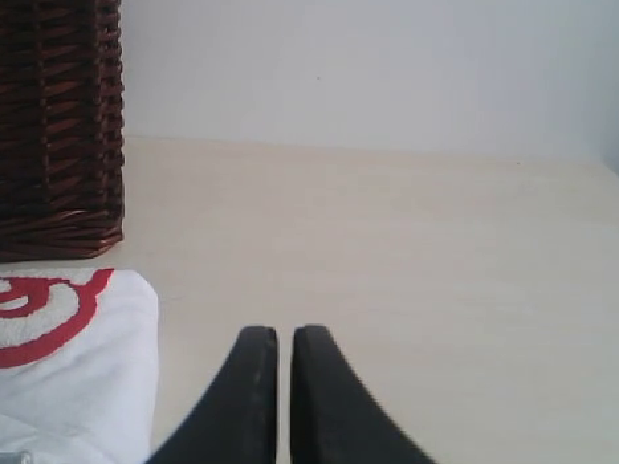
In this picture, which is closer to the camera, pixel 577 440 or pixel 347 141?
pixel 577 440

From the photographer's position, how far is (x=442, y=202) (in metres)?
0.64

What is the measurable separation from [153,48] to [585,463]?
1.772 ft

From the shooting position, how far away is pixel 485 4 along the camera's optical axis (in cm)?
66.5

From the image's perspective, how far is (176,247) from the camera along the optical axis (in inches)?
20.35

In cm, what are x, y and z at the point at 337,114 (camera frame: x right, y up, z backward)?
(3.1, 13.1, -72.3)

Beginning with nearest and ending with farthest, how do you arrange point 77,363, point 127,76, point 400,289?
point 77,363 → point 400,289 → point 127,76

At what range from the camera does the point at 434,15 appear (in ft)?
2.20

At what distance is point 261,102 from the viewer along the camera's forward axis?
2.340 feet

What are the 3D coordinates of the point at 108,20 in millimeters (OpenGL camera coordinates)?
(-127, 134, -403)

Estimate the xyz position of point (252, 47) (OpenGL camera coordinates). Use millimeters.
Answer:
(-60, 196, -680)

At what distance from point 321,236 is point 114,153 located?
0.19 m

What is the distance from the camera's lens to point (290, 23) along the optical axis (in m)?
0.67

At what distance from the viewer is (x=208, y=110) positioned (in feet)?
2.35

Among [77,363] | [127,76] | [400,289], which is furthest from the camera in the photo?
[127,76]

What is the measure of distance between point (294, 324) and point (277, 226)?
0.436 feet

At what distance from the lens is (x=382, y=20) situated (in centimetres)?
67.0

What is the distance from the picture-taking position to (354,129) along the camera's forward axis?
73.3cm

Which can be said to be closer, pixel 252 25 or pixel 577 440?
pixel 577 440

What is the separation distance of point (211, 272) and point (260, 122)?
0.919 feet

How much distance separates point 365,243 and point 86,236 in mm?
225

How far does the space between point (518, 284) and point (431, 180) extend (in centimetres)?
18.1

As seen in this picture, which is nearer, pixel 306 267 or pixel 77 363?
pixel 77 363
